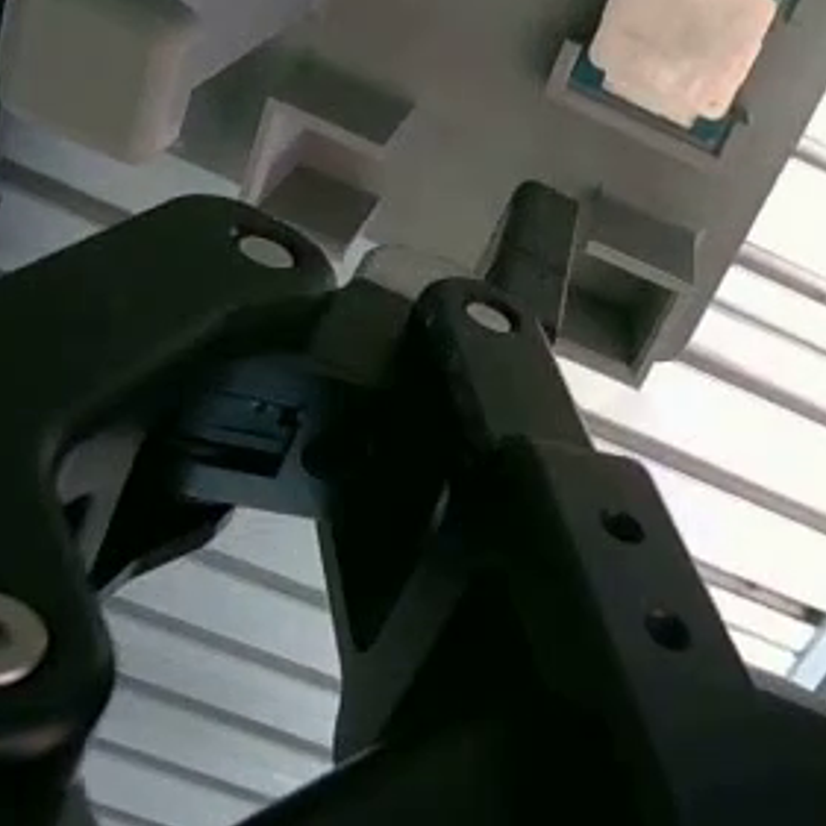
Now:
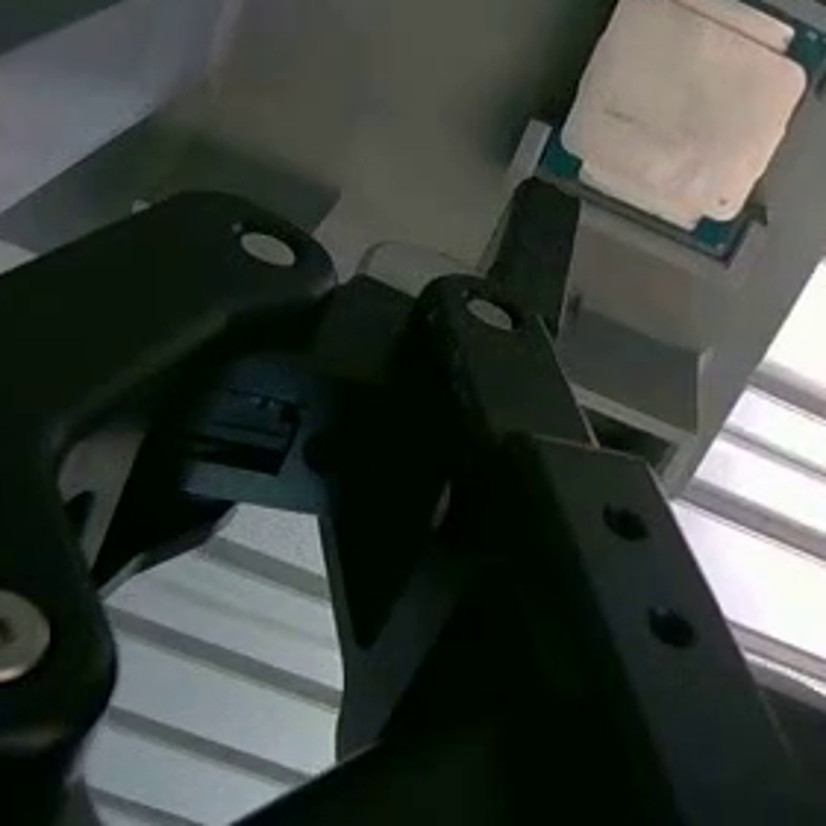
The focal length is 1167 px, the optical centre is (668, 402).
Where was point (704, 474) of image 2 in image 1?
[699, 339]
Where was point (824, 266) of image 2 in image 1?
[792, 162]
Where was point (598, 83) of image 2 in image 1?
[617, 11]
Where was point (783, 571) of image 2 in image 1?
[764, 423]
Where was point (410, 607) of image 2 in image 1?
on the gripper
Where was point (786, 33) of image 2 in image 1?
out of view
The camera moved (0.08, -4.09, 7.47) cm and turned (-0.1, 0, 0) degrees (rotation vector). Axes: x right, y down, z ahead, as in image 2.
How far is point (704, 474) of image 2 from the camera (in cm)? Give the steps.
Match in image 1: (699, 339)
Lens distortion: small
Corrected for the turn = (699, 339) rotated by (0.1, 0, 0) degrees = (699, 337)
Parallax in y = 337 − 474 = -137 px
Pixels from centre = 337 − 402 = -65 px
Depth = (focal length × move down − pixels from centre × move ahead) ÷ parallax = (1167 × (-4.09) − (-65) × 7.47) ÷ (-137) = (-4773.03 − (-485.55)) ÷ (-137) = -4287.48 ÷ (-137) = 31.3 cm
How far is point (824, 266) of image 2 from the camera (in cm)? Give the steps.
Match in image 1: (792, 162)
Lens distortion: small
Corrected for the turn = (792, 162) rotated by (0.1, 0, 0) degrees = (792, 160)
Parallax in y = 160 − 266 = -106 px
Pixels from centre = 160 − 402 = -242 px
Depth = (focal length × move down − pixels from centre × move ahead) ÷ parallax = (1167 × (-4.09) − (-242) × 7.47) ÷ (-106) = (-4773.03 − (-1807.74)) ÷ (-106) = -2965.29 ÷ (-106) = 28.0 cm
